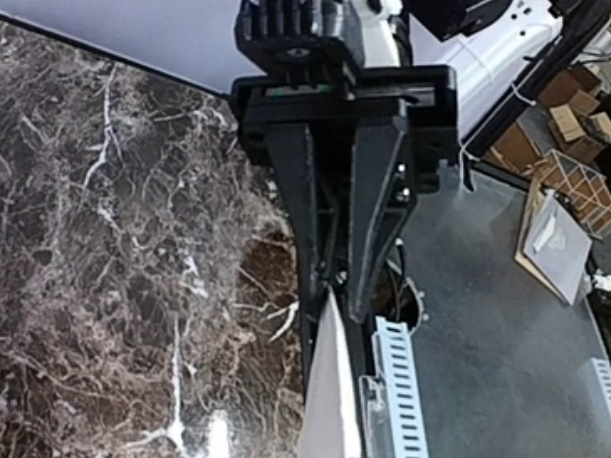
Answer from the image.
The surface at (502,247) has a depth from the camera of 31.1 inches.
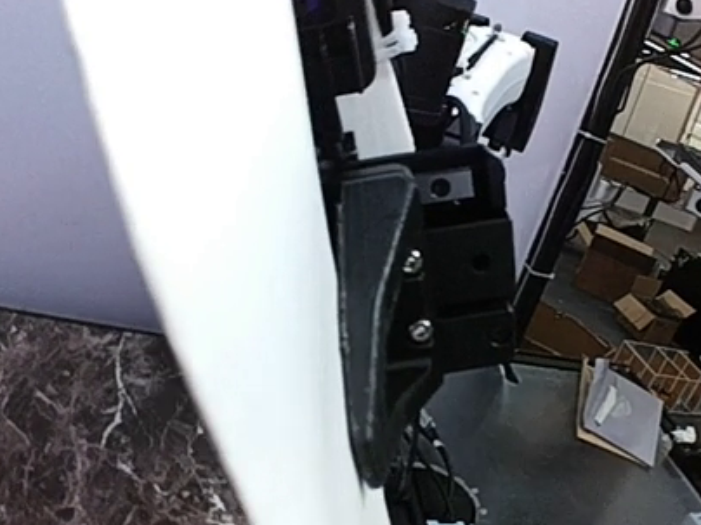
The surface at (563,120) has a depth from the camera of 28.6 inches.
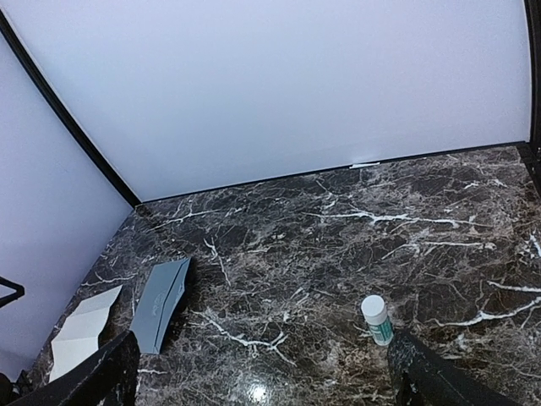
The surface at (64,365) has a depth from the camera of 19.9 inches.
